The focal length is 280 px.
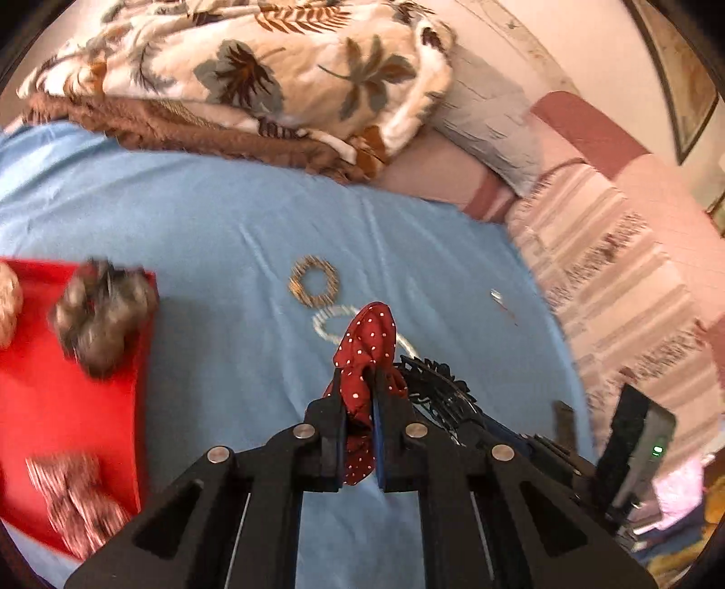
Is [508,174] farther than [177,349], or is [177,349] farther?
[508,174]

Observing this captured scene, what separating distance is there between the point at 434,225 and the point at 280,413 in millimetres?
434

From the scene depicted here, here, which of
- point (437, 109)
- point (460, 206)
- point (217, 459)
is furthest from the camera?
point (460, 206)

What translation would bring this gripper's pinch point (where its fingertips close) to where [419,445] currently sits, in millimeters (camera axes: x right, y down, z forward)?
(17, 6, -60)

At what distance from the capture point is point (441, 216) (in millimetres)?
545

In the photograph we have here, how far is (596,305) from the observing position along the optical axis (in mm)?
425

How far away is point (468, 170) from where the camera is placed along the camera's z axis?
53.8cm

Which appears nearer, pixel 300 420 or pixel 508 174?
pixel 300 420

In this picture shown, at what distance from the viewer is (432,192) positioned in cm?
56.0

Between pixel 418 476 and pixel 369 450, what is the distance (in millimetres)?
50

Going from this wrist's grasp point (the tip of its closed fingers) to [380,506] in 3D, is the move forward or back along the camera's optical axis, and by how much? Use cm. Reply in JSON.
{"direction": "forward", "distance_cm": 6.2}

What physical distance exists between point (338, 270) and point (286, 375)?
0.145 meters

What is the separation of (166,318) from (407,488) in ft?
0.755

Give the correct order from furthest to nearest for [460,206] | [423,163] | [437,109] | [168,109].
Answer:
[460,206] → [423,163] → [437,109] → [168,109]

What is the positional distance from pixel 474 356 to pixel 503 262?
32.5cm

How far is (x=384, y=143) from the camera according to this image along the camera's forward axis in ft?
1.356

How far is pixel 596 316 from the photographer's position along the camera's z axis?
0.420 meters

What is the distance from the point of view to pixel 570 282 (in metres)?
0.487

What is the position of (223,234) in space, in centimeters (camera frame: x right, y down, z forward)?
(-15.2, -7.6, 27.6)

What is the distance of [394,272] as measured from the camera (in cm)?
37.1

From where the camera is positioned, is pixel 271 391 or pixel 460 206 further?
pixel 460 206

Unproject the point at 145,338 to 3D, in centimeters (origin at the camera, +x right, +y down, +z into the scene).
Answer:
(-16.1, 2.6, 16.2)

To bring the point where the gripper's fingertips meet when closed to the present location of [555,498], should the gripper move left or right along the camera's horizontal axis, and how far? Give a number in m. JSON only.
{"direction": "right", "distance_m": 0.049}

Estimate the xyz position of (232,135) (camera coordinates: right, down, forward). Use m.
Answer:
(-0.193, -0.252, 0.330)

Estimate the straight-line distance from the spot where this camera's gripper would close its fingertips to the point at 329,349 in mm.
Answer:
137

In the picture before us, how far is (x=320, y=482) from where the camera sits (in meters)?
0.065

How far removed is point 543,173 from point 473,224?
258mm
